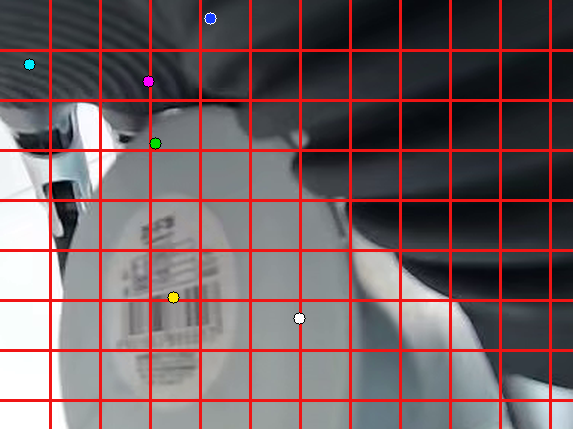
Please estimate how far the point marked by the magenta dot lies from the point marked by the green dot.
1.3 centimetres

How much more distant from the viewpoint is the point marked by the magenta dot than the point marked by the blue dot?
2.9 centimetres

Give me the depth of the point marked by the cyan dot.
8.8 centimetres

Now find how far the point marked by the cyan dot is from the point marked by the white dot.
7.3 centimetres

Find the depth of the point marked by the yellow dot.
7.8 centimetres

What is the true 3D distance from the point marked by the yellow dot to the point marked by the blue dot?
4.7 centimetres

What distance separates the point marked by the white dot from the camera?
6.9 centimetres

